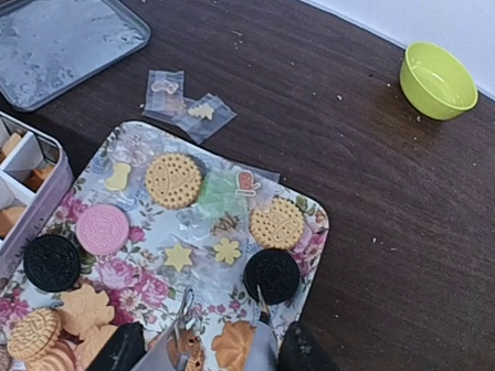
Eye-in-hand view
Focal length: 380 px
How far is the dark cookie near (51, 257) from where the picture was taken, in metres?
0.260 metres

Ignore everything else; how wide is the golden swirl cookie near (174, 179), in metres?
0.047 metres

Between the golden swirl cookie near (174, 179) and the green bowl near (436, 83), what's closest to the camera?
The golden swirl cookie

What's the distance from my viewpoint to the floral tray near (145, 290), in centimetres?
27.4 centimetres

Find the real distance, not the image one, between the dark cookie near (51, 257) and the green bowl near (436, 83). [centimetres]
49.5 centimetres

